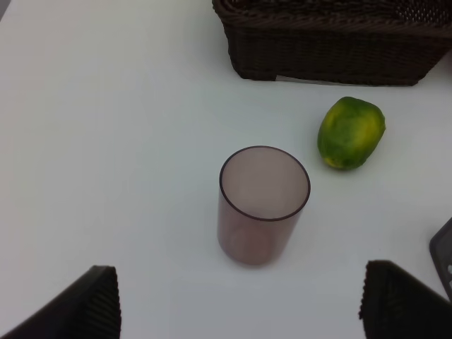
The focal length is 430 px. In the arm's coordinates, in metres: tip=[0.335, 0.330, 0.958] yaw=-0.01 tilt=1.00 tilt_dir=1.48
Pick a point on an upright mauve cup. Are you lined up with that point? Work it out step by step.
Upright mauve cup: at (263, 204)
Going straight down, the gripper lands: below the image
Error right in the image ≈ 0.055 m
Error up in the image ≈ 0.149 m
Image right, in the arm's axes = (cos(yaw), sin(yaw)) = (cos(-0.01), sin(-0.01)) = (1.000, -0.010)
Image up, in the arm's axes = (-sin(yaw), cos(yaw)) = (0.010, 1.000)
Move = error right · image right + error up · image up = 0.055 · (1.000, -0.010) + 0.149 · (0.010, 1.000) = (0.056, 0.148) m
New position = tip + move = (0.335, 0.330) + (0.056, 0.148) = (0.391, 0.478) m
Length of the move = √(0.056² + 0.148²) = 0.158 m
Lined up (within 0.02 m)? 0.158 ≥ 0.02, so no
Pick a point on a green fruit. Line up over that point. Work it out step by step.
Green fruit: at (350, 132)
Going straight down, the gripper lands: below the image
Error right in the image ≈ 0.144 m
Error up in the image ≈ 0.227 m
Image right, in the arm's axes = (cos(yaw), sin(yaw)) = (cos(-0.01), sin(-0.01)) = (1.000, -0.010)
Image up, in the arm's axes = (-sin(yaw), cos(yaw)) = (0.010, 1.000)
Move = error right · image right + error up · image up = 0.144 · (1.000, -0.010) + 0.227 · (0.010, 1.000) = (0.146, 0.226) m
New position = tip + move = (0.335, 0.330) + (0.146, 0.226) = (0.481, 0.556) m
Length of the move = √(0.146² + 0.226²) = 0.269 m
Lined up already (within 0.02 m)? 0.269 ≥ 0.02, so no
